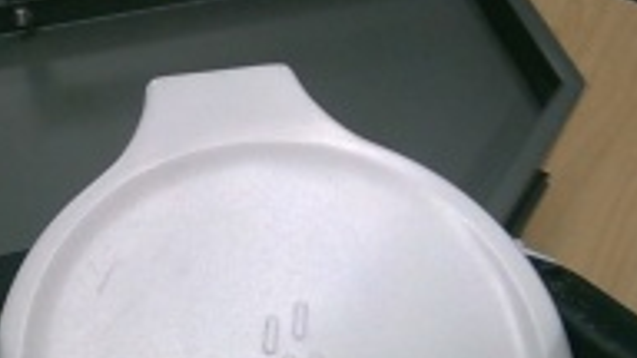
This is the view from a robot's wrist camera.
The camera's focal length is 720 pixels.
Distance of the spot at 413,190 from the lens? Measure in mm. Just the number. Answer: 97
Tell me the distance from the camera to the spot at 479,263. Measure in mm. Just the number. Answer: 92
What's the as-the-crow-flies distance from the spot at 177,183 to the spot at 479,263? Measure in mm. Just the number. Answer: 39
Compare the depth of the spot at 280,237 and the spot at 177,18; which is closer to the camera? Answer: spot at 280,237
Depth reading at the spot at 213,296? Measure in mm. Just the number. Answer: 85
